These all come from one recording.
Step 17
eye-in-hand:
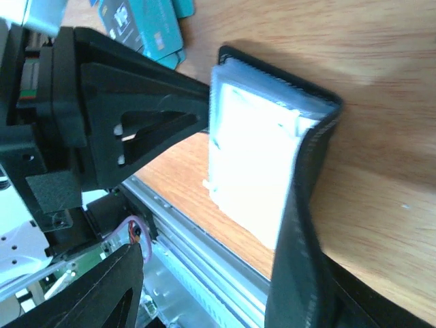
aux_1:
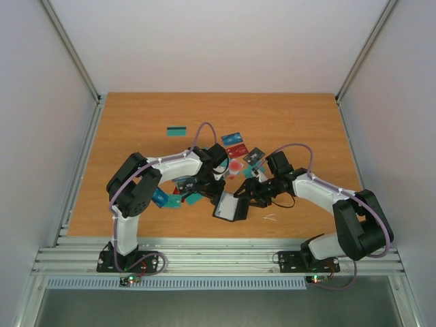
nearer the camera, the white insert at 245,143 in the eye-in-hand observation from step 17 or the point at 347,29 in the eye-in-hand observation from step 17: the point at 347,29 in the eye-in-hand observation from step 17
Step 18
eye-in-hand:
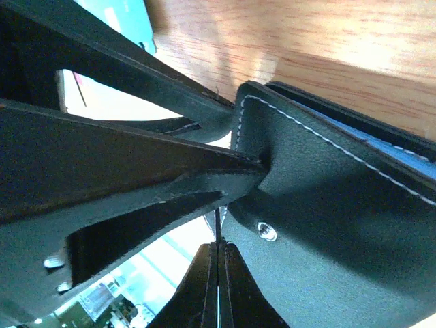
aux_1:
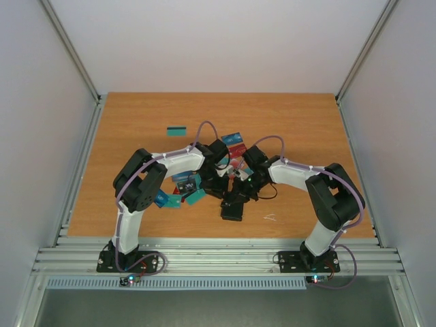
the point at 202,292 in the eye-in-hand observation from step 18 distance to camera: 62 mm
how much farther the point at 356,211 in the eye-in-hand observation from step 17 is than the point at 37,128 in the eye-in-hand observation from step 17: 30 mm
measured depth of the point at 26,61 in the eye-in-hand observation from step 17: 108 mm
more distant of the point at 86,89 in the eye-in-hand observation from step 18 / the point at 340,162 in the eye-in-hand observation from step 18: the point at 86,89 in the eye-in-hand observation from step 18
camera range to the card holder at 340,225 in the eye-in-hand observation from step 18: 77 mm
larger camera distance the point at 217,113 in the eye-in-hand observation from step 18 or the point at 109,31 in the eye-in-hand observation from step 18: the point at 217,113 in the eye-in-hand observation from step 18
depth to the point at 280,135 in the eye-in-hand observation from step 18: 78 mm
